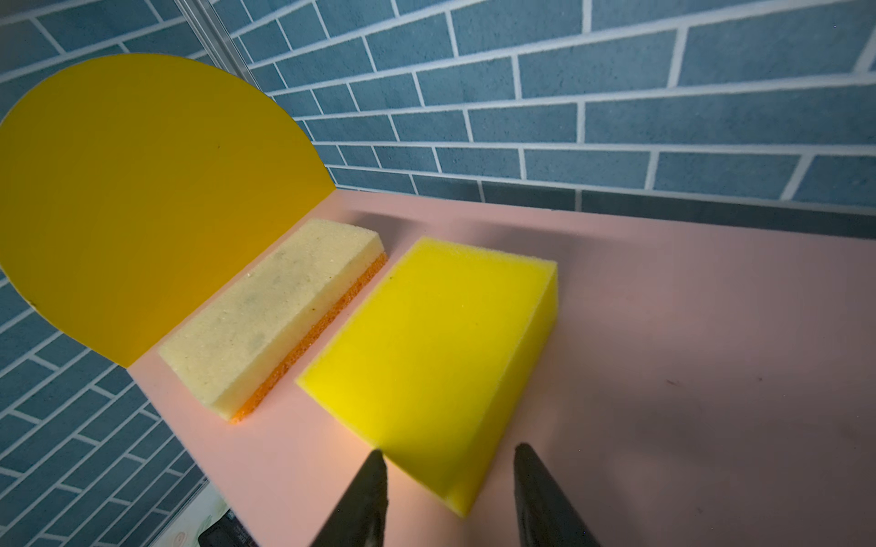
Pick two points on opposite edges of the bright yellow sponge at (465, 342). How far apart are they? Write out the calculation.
Physical span ≈ 8.2 cm
Endpoints: (381, 449), (532, 258)
Span in pixels = √((532 - 381)² + (449 - 258)²) = 243 px
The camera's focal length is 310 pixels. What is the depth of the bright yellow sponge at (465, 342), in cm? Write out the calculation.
Depth = focal length · physical span / span in pixels = 310 · 8.2 / 243 = 10.5 cm
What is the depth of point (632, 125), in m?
0.261
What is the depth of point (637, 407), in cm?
10.8
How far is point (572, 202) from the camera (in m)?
0.343
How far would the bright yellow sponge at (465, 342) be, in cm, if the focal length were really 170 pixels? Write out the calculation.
Depth = focal length · physical span / span in pixels = 170 · 8.2 / 243 = 5.7 cm
